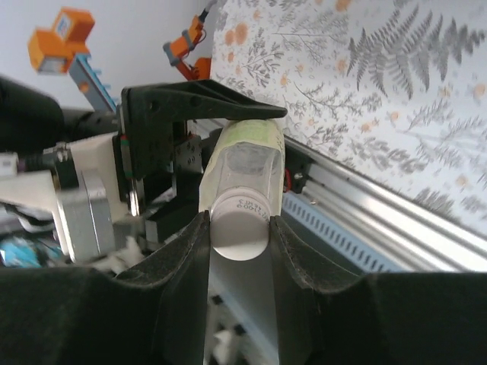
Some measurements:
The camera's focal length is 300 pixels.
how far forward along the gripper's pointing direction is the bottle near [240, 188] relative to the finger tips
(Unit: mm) ~15 millimeters
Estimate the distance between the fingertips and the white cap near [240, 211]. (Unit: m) ~0.011 meters
